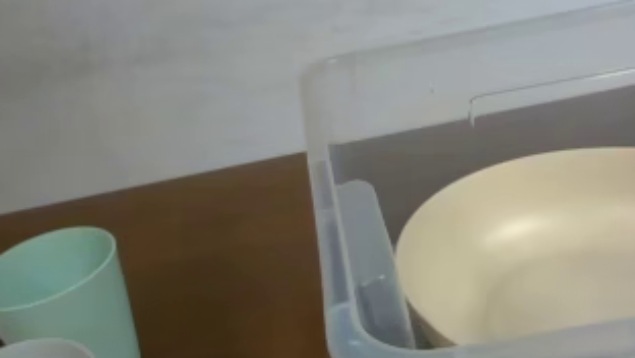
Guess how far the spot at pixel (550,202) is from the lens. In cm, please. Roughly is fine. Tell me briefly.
The camera is 39 cm from the spot at pixel (550,202).
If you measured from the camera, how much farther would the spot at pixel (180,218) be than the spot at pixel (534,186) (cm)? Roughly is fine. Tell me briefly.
Estimated 16 cm.
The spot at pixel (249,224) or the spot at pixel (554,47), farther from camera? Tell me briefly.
That's the spot at pixel (249,224).
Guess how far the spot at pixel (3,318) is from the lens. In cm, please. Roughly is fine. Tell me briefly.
Somewhere near 31 cm.
